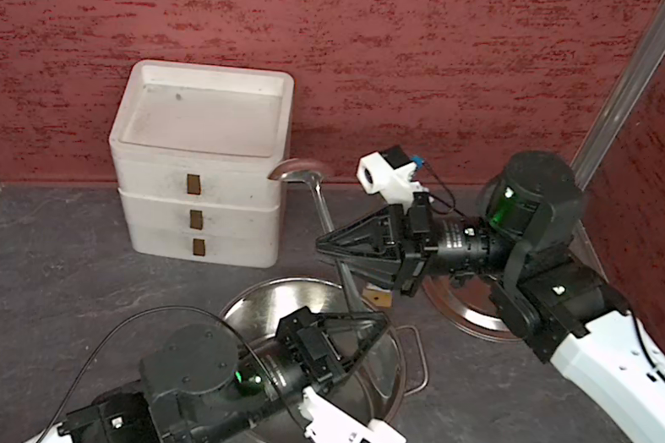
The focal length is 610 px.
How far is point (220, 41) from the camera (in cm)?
101.4
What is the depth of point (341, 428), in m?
0.496
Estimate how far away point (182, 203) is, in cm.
100.2
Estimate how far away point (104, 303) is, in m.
1.058
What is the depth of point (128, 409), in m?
0.489
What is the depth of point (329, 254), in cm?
57.5
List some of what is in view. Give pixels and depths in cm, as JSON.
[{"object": "white three-drawer organizer", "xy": [197, 150], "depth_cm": 93.6}]
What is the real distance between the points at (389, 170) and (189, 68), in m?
0.536
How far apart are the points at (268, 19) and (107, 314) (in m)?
0.554
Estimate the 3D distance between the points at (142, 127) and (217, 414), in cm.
64.1
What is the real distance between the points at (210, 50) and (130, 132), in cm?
19.8
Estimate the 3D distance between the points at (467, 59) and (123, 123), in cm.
59.1
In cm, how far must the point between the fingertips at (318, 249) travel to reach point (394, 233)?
7.3
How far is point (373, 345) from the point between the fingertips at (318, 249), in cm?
10.7
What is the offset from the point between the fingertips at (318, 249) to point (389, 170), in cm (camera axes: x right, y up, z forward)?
7.5, 8.0, 2.8
